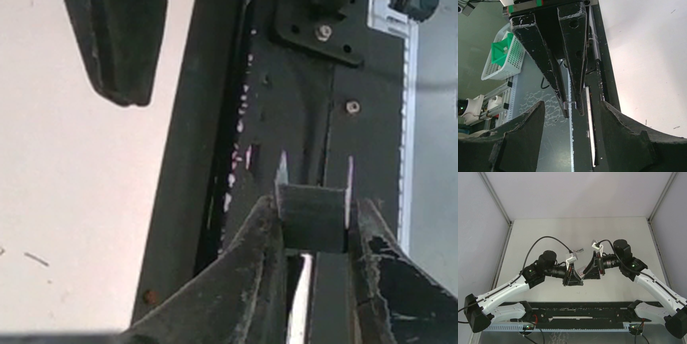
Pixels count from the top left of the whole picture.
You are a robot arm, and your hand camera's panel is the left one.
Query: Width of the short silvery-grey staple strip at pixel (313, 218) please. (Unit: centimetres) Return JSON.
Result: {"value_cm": 1.3}
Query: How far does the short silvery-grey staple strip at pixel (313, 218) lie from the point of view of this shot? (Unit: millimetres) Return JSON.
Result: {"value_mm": 125}
